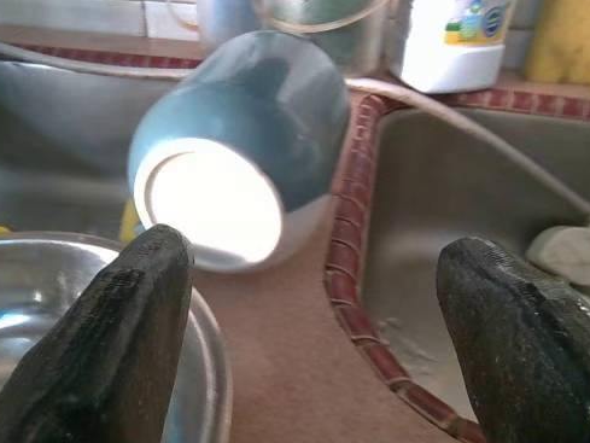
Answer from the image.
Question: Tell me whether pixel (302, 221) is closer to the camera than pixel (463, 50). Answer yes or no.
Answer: yes

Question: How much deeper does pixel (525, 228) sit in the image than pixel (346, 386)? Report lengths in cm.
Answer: 28.3 cm

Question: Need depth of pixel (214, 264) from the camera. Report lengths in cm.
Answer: 18.4 cm

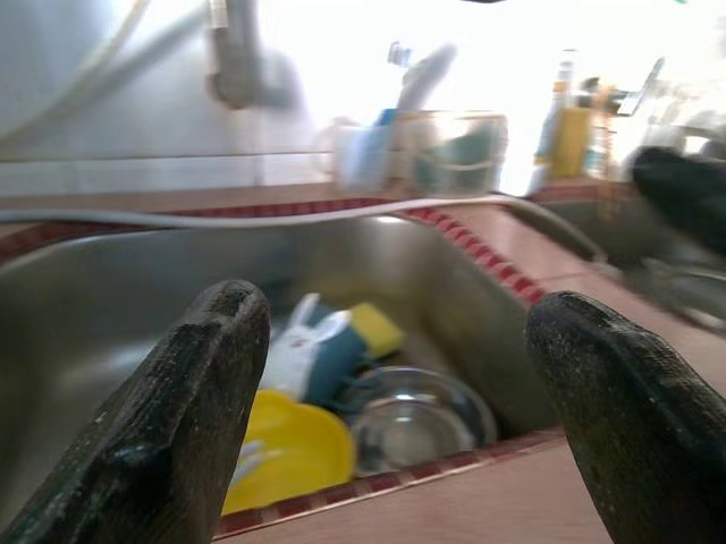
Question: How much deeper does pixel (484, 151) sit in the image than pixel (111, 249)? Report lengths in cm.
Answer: 6.4 cm

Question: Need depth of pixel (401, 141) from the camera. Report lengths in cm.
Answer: 49.5 cm

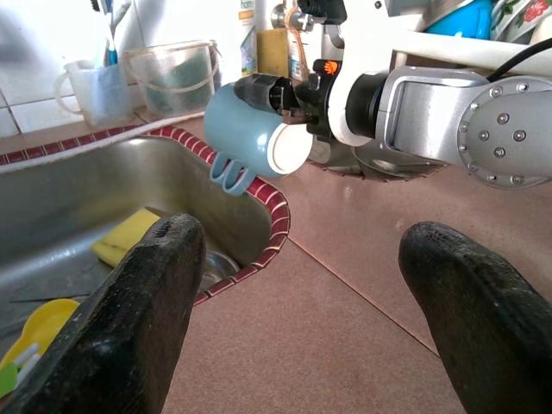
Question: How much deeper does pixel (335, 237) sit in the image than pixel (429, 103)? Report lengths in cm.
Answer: 6.2 cm

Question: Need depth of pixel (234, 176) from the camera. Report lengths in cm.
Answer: 35.8 cm

